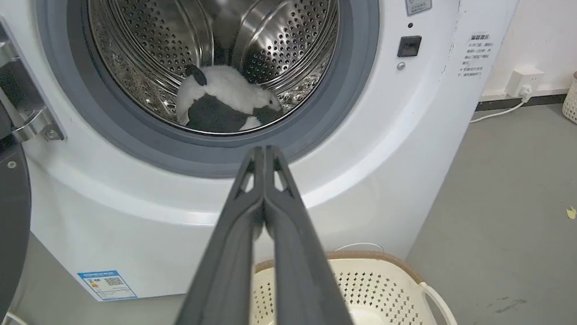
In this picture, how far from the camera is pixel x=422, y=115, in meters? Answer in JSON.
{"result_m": 0.338}
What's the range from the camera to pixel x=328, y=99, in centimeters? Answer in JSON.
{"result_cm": 34.6}
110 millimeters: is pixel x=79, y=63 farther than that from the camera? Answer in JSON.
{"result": true}
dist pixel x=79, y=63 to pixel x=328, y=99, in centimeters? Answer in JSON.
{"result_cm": 27.7}
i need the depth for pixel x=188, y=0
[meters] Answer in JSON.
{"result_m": 0.559}
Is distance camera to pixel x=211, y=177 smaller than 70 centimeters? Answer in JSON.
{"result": true}
